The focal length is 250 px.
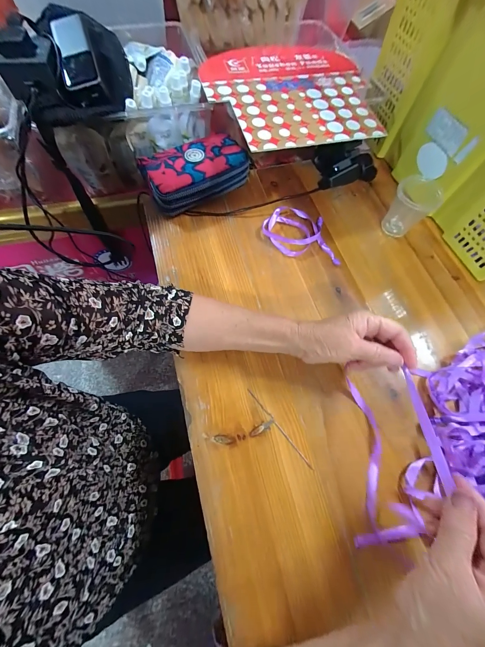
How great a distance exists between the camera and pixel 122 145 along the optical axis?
1.437 ft

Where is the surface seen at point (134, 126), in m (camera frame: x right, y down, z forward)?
(-0.189, -0.343, 0.429)

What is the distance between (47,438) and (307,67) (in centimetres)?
70.7

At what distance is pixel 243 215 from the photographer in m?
0.444

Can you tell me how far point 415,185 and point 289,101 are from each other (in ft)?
0.830

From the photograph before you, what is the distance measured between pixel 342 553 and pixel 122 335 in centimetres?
34.5

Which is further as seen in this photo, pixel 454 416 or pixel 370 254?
pixel 370 254

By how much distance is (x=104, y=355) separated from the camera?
309 millimetres

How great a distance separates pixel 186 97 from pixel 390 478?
673 millimetres

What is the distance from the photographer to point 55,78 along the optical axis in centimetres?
36.5

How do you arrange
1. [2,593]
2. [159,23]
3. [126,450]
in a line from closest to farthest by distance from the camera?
1. [2,593]
2. [126,450]
3. [159,23]

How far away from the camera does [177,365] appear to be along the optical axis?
340mm

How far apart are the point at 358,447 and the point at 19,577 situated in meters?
0.339

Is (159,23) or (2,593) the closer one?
(2,593)

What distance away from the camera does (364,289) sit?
1.450ft

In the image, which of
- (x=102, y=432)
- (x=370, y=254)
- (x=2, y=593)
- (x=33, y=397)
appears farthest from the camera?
(x=370, y=254)

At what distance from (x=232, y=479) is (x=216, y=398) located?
3.81 inches

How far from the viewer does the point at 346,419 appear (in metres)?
0.320

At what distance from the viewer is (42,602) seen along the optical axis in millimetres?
207

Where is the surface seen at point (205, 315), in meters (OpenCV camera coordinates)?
(-0.046, -0.010, 0.305)

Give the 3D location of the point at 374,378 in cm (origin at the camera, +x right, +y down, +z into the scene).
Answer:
(17.7, 7.4, 33.0)

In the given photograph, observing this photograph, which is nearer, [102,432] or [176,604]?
[102,432]

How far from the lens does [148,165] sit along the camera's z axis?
41.1 centimetres
